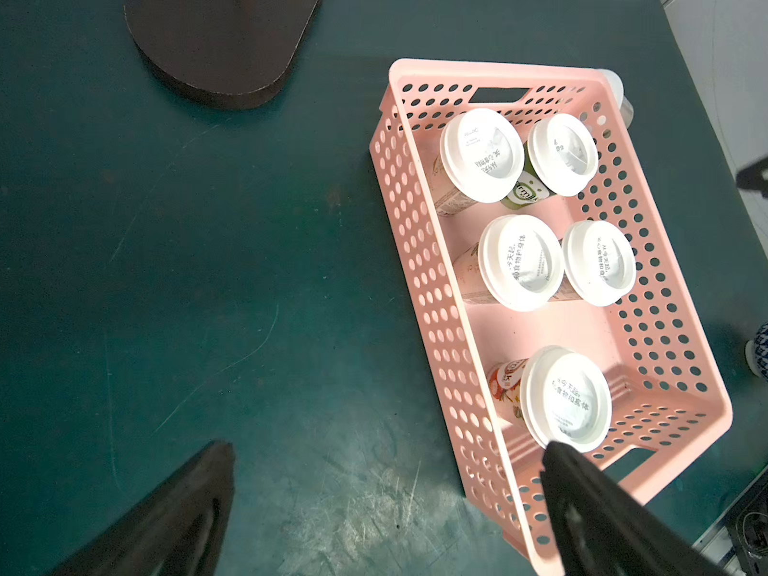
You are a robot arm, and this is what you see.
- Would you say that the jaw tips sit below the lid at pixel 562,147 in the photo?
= yes
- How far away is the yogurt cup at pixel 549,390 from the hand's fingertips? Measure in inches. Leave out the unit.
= 6.8
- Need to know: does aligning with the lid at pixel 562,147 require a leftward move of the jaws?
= no
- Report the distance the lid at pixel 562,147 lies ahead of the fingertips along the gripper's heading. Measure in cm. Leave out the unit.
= 24.9
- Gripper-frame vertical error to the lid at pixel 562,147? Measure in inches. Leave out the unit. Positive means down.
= -2.2
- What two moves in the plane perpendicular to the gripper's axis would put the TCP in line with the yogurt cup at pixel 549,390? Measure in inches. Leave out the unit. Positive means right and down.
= [4.4, 3.1]
